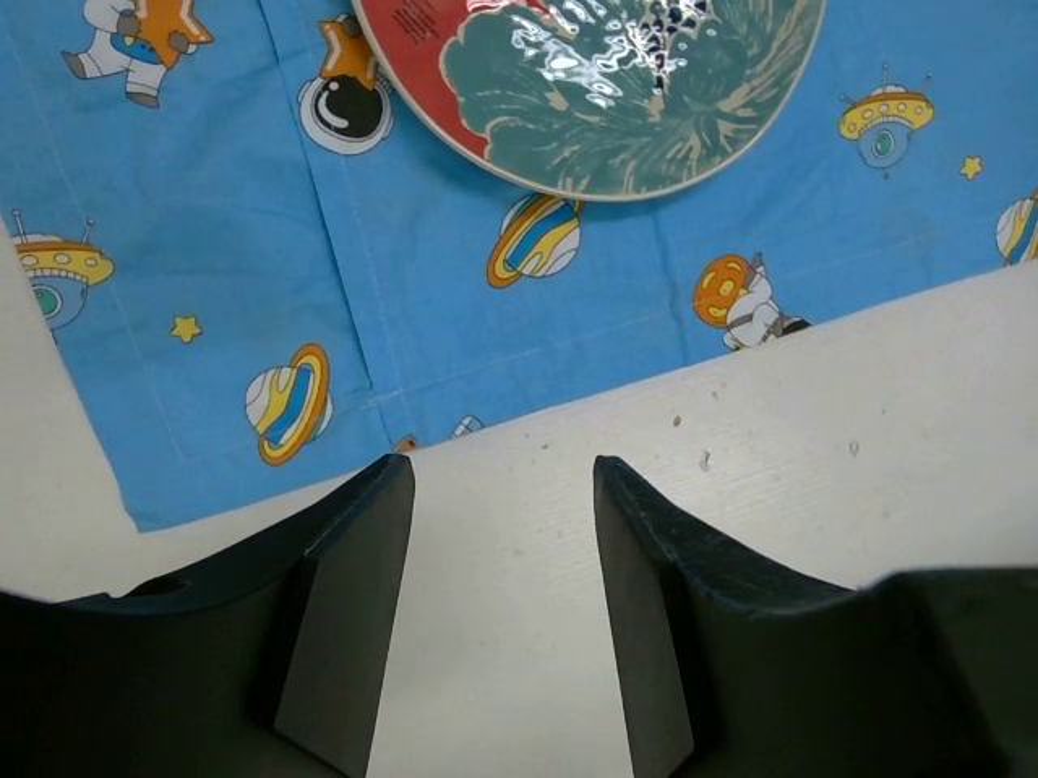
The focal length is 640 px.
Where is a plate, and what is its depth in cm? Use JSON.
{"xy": [578, 98], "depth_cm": 28.6}
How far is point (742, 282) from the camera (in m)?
0.32
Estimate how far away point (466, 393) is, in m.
0.30
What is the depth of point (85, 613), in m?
0.04
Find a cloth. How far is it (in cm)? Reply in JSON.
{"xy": [297, 295], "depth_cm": 28.2}
